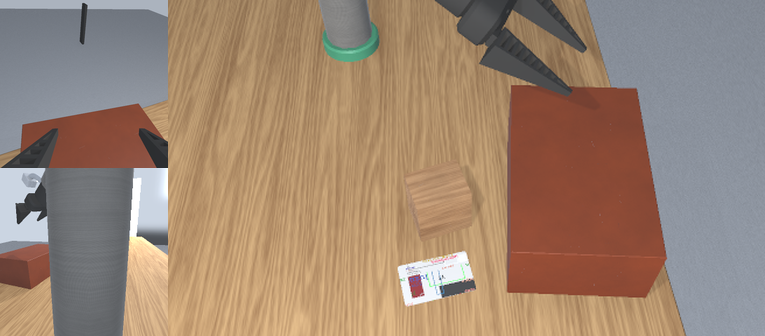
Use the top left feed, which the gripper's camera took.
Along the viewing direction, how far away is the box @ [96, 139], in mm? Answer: 232 mm.
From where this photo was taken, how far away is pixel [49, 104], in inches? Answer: 50.8 in.
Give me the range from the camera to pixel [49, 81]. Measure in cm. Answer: 154.8 cm.
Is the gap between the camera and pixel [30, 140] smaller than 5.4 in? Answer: No.
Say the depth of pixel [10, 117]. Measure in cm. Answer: 115.3 cm.
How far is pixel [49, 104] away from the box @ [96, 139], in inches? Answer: 44.3 in.
